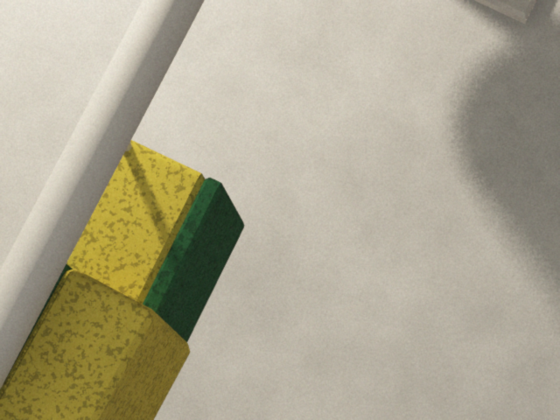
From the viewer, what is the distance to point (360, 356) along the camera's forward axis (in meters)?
0.855

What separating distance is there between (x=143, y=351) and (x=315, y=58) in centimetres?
32.9

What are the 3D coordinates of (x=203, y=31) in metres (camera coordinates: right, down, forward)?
(-0.036, -0.084, 0.885)

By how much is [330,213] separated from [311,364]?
0.070 meters

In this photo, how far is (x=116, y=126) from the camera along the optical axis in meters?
0.554

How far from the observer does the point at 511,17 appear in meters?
0.873

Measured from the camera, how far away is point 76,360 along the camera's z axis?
561mm

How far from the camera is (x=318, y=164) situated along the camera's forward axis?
871mm

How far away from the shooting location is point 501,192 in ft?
2.832

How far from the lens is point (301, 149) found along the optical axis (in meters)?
0.872

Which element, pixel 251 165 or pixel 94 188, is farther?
pixel 251 165

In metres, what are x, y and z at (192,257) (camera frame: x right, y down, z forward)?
(-0.028, 0.015, 0.601)

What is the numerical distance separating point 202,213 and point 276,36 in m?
0.303

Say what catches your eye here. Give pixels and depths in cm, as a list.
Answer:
- sponge [160, 236]: 59.1 cm

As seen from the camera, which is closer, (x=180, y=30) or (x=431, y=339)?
(x=180, y=30)

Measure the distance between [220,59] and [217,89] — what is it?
1.4 cm

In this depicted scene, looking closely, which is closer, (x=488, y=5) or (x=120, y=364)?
(x=120, y=364)

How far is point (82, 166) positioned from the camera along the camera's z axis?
1.809ft
